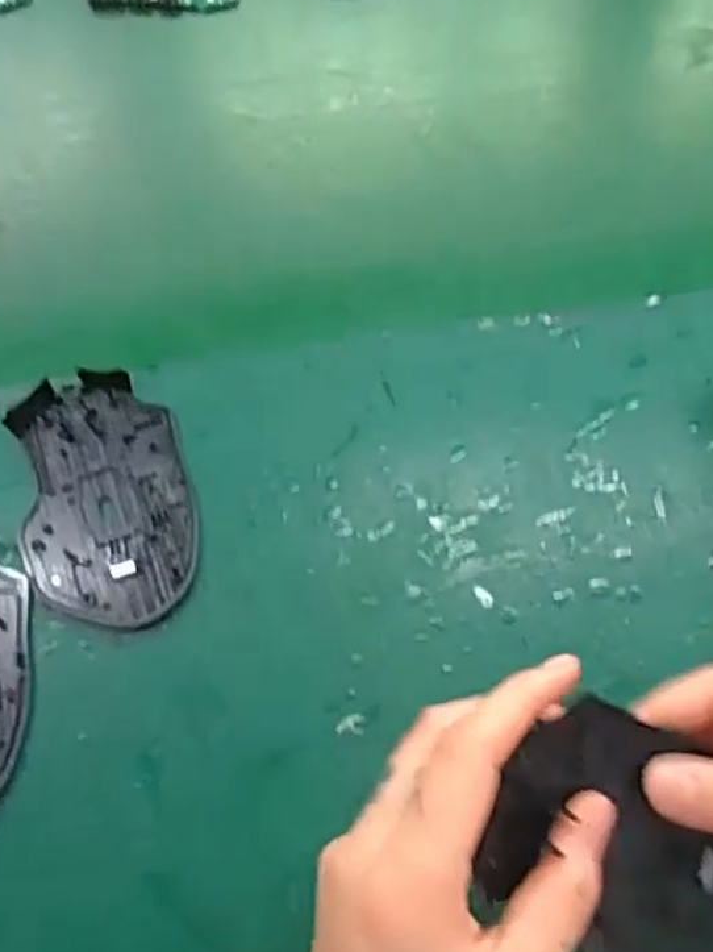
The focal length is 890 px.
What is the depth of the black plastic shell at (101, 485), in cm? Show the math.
Edges: (105, 370), (105, 628)
Actual size ~ 11.3 cm
Apparent size = 628 - 370 = 258 px
Distance = focal length * actual size / apparent size = 890 * 11.3 / 258 = 39.0 cm
